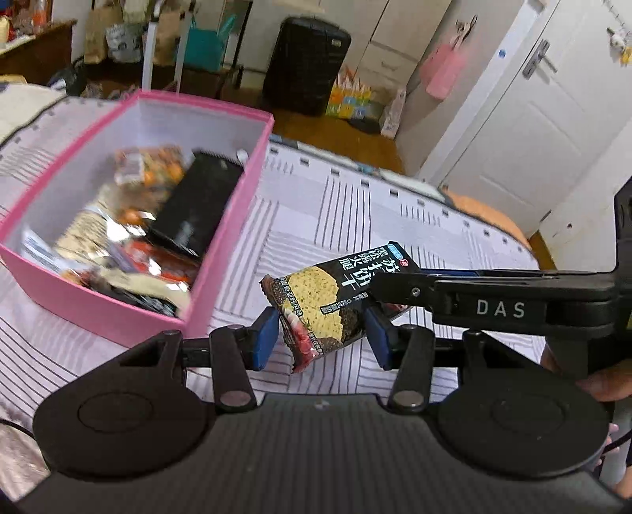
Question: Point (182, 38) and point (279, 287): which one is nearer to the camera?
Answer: Point (279, 287)

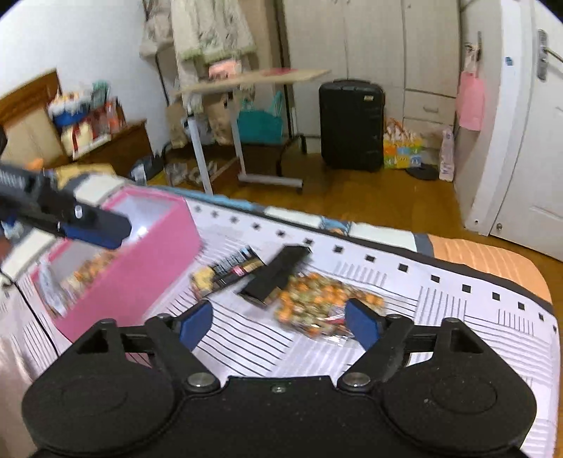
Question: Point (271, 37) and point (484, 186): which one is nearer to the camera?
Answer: Point (484, 186)

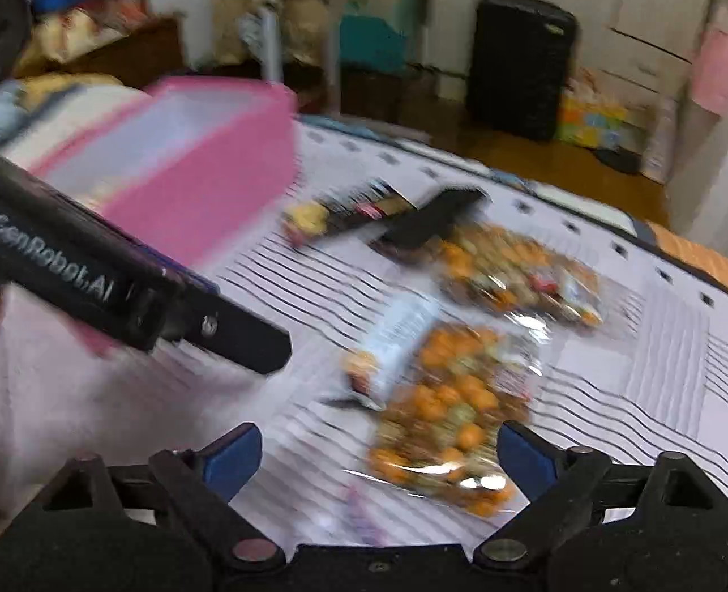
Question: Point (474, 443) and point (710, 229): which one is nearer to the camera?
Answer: Point (474, 443)

